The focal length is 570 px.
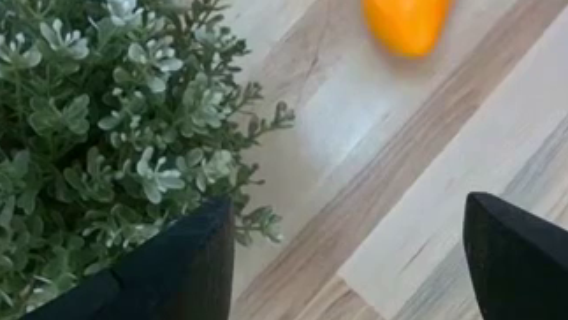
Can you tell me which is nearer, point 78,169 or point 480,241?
point 480,241

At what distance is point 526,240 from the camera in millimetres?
84

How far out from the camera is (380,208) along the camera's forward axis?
0.37 m

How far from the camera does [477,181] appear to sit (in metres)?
0.36

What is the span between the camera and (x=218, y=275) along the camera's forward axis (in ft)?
0.31

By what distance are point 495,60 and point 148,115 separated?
0.795 ft

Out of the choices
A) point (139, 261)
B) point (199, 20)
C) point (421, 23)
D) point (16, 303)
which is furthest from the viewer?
point (421, 23)

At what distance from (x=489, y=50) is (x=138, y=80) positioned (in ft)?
0.82

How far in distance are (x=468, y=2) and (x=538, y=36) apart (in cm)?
5.0

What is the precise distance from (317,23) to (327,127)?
74 mm

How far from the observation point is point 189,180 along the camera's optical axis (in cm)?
21.5

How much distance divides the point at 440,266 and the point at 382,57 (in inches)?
5.54

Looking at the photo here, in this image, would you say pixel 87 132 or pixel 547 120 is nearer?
pixel 87 132

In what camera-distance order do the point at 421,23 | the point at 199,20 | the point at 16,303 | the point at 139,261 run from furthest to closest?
the point at 421,23 → the point at 199,20 → the point at 16,303 → the point at 139,261

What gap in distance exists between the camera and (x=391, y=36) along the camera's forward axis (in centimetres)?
34.0

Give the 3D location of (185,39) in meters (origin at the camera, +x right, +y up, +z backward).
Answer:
(-0.041, 0.051, -0.237)

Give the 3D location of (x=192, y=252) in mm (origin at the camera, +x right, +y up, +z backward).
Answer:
(-13, -13, -81)

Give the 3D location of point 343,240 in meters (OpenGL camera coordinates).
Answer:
(0.039, -0.051, -0.370)

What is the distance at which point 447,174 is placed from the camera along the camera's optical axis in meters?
0.36

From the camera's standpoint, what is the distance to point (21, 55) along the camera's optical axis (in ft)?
0.63

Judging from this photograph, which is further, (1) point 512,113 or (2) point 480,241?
(1) point 512,113

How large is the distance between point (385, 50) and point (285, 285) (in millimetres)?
169

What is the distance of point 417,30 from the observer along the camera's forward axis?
0.33 m
